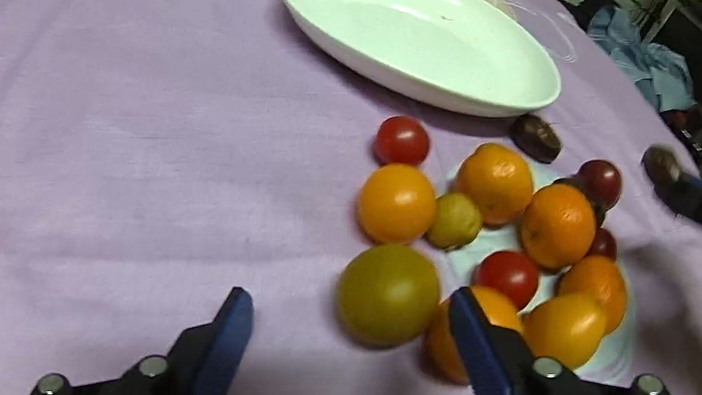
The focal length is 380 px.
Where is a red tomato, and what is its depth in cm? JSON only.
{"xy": [402, 139], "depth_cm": 19.4}
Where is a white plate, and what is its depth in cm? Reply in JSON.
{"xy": [405, 28], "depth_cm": 32.1}
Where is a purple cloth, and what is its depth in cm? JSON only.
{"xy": [126, 139], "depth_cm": 16.4}
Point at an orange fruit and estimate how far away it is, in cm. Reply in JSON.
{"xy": [494, 175], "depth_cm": 17.8}
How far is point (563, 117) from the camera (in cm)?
32.1
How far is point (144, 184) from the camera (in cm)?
15.3
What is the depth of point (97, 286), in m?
0.120
